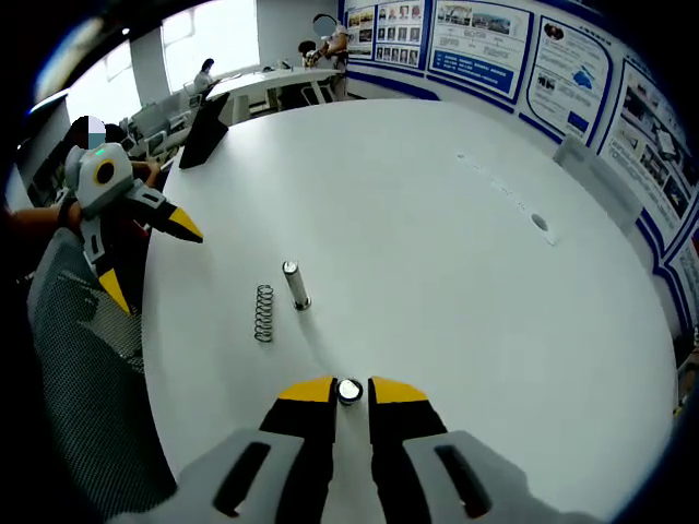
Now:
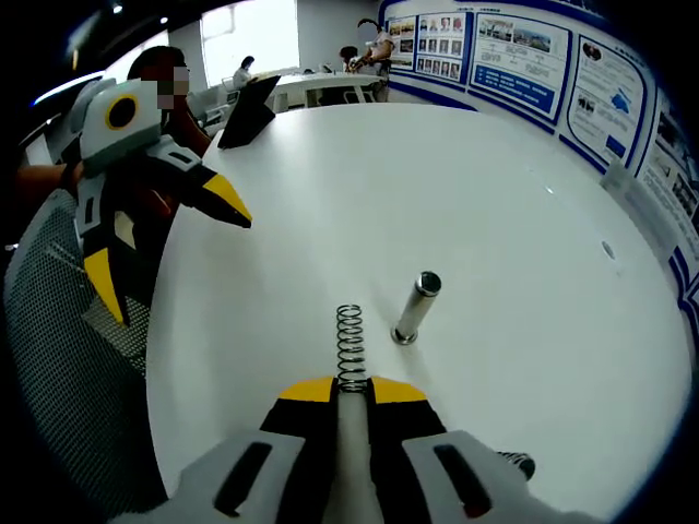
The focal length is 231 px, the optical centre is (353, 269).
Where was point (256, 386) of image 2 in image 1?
[215, 348]
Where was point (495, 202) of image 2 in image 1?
[408, 192]
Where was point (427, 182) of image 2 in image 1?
[346, 183]
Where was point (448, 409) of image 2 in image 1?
[340, 358]
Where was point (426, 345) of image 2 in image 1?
[324, 312]
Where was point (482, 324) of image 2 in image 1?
[372, 295]
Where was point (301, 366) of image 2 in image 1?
[242, 331]
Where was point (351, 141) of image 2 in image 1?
[288, 151]
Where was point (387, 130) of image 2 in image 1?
[323, 135]
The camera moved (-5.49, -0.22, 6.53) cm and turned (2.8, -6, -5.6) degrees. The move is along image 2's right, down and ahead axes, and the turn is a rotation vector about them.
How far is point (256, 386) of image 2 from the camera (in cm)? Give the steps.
Match in image 1: (215, 348)
Lens distortion: too large to triangulate
Estimated depth ≈ 11.7 cm
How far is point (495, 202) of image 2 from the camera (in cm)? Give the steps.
Match in image 1: (408, 192)
Lens distortion: too large to triangulate
Estimated depth ≈ 23.7 cm
